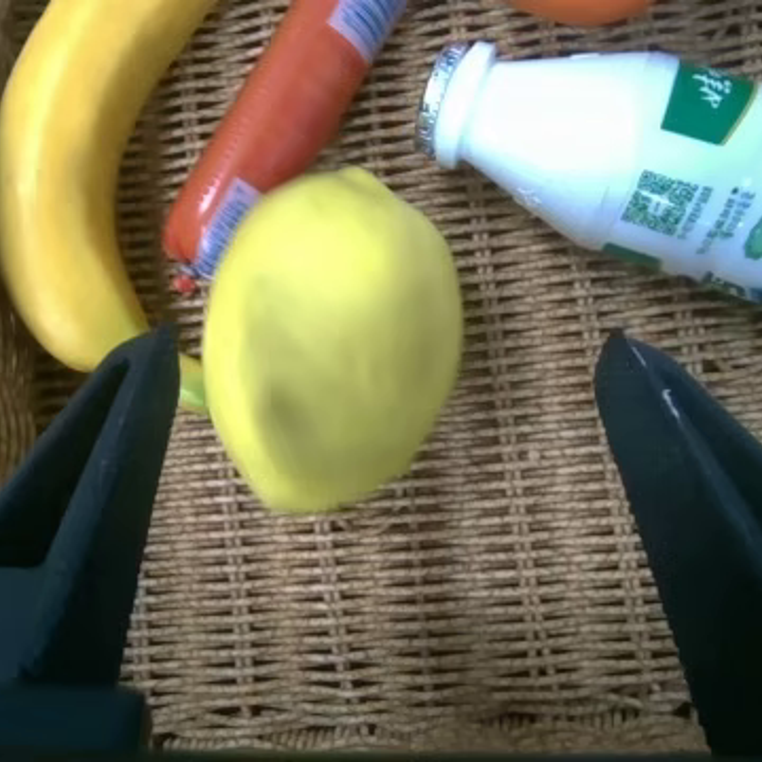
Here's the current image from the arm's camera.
- Seen through the back of a slide of this image, which side holds the small white bottle seen at <746, 187>, left or right?
- left
- To help someone find the lemon seen at <331, 339>, should I tell them to look left of the small white bottle seen at <746, 187> in the image?
- yes
